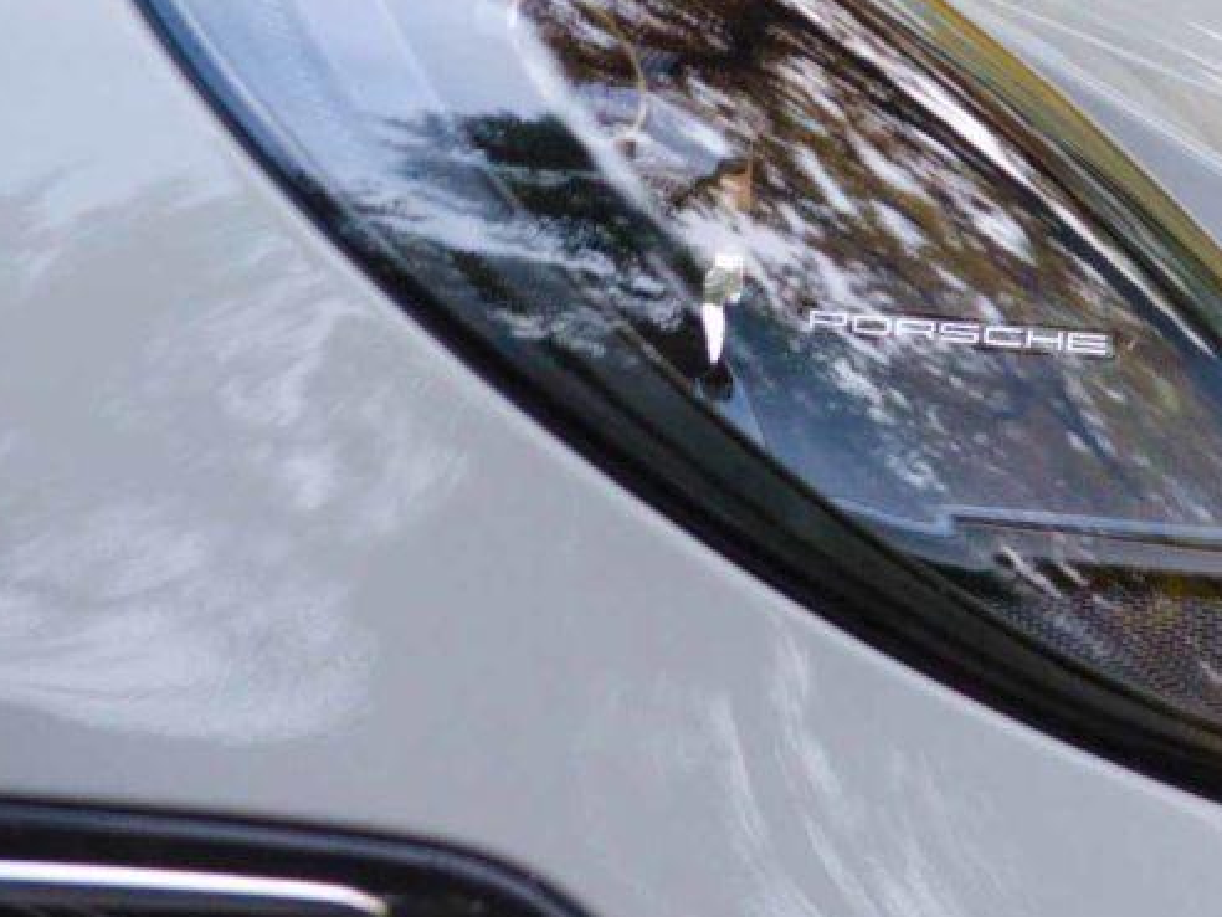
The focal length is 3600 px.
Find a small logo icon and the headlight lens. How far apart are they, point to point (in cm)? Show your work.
Small logo icon: pixel (964, 334), depth: about 88.1 cm
Headlight lens: pixel (786, 249), depth: about 87.5 cm
Difference in the image plane: about 4.8 cm
Depth difference = 88.1 - 87.5 = 0.6 cm
Total distance = sqrt(difference in the image plane^2 + depth difference^2) = sqrt(4.8^2 + 0.6^2) = 4.8 cm
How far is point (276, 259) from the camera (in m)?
0.824
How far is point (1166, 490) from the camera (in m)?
0.880
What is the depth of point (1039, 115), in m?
0.921
